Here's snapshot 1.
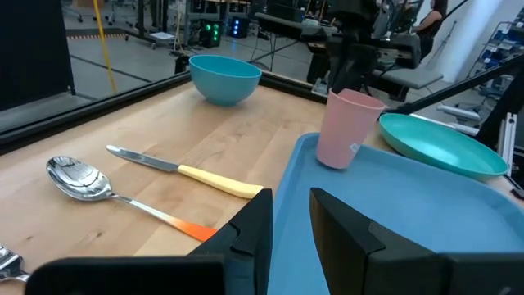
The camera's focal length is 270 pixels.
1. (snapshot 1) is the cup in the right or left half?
right
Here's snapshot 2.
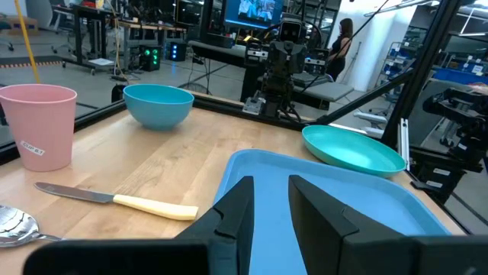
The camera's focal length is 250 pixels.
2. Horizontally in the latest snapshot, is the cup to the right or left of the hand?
left
